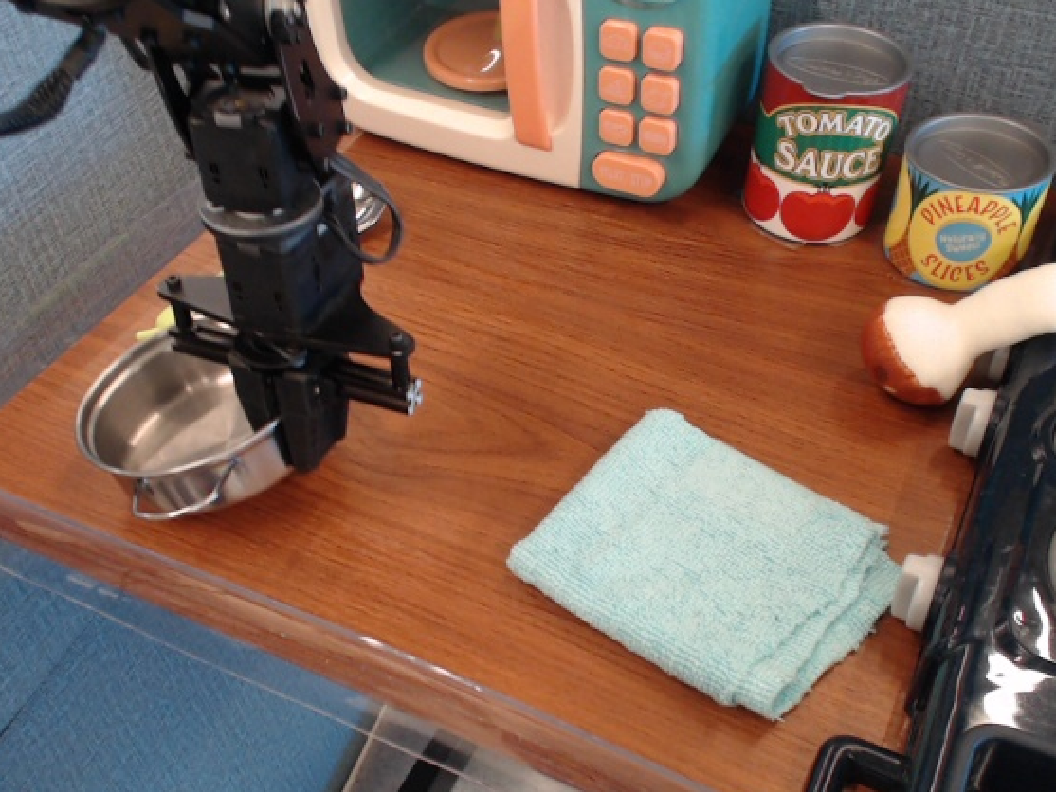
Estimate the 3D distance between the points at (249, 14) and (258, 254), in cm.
8.5
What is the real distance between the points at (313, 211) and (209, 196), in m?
0.033
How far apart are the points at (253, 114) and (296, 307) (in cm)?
6.8
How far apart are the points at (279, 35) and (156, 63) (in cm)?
4.3
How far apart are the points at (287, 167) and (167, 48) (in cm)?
5.3
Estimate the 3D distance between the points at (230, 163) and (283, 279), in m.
0.042
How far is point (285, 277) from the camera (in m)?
0.385
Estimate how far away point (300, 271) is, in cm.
39.0
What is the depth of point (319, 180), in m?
0.395
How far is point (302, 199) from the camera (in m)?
0.381
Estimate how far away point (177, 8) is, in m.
0.296
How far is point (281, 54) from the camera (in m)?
0.333
